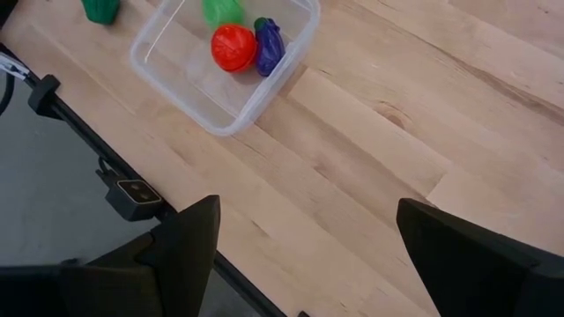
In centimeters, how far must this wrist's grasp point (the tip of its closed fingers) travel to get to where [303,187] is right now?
21.9

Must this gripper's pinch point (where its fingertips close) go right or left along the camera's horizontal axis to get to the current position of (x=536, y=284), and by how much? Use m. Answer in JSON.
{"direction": "right", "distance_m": 0.042}

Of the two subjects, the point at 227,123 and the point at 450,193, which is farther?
the point at 227,123

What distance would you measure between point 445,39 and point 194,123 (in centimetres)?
30.9

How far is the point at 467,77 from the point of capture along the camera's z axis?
29.5 cm

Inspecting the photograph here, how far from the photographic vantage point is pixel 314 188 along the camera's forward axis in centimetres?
32.4

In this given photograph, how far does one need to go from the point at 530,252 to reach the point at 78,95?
1.729 ft

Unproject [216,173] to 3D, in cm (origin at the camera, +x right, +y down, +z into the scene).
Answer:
(-8.0, 1.6, 35.7)

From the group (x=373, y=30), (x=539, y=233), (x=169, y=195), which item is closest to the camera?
(x=539, y=233)

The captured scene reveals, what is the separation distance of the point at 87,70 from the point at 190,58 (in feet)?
0.583

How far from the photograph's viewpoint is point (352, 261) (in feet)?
1.005

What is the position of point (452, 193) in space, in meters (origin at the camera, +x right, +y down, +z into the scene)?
(0.176, 0.034, 0.289)

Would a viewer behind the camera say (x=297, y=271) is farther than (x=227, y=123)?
No

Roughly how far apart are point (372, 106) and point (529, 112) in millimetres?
149

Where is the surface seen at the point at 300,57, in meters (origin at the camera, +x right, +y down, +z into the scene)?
(0.025, -0.124, 0.343)

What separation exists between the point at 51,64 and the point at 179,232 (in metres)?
0.534

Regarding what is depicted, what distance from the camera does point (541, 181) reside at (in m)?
0.270

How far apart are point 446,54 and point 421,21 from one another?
1.82 inches

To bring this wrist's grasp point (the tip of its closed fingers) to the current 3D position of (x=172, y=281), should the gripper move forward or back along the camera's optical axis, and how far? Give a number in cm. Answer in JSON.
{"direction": "back", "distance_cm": 4.2}

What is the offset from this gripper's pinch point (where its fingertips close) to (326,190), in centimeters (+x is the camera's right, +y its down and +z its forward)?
(4.1, 1.6, 21.1)

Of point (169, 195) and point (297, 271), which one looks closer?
point (297, 271)

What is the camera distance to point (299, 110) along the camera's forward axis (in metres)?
0.337

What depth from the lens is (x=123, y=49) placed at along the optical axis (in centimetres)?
41.4

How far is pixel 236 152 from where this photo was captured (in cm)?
35.3

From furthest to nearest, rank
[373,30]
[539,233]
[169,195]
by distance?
1. [169,195]
2. [373,30]
3. [539,233]

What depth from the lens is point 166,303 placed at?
65mm

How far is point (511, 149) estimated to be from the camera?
10.99 inches
